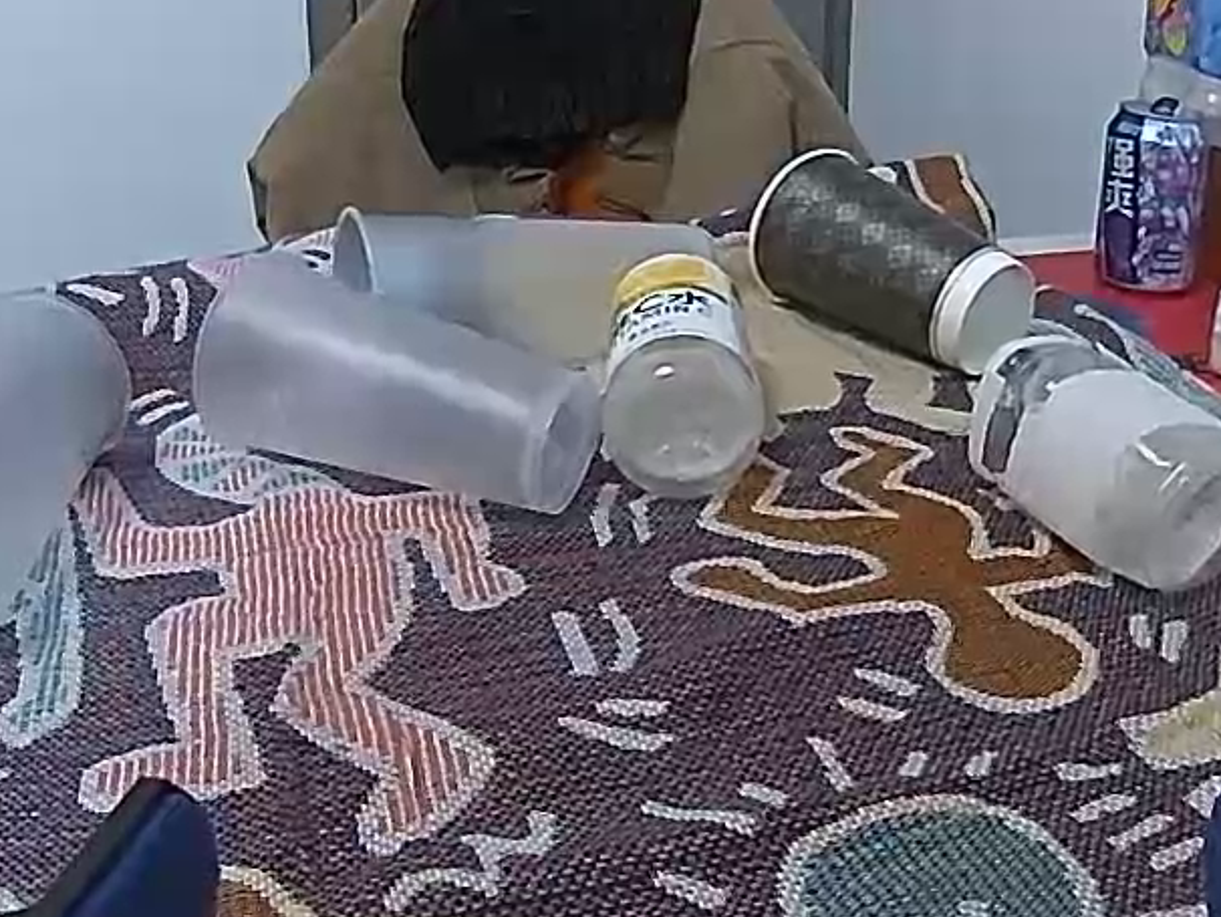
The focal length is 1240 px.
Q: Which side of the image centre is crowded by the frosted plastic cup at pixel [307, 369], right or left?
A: Left
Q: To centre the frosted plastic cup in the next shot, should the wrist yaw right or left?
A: Left
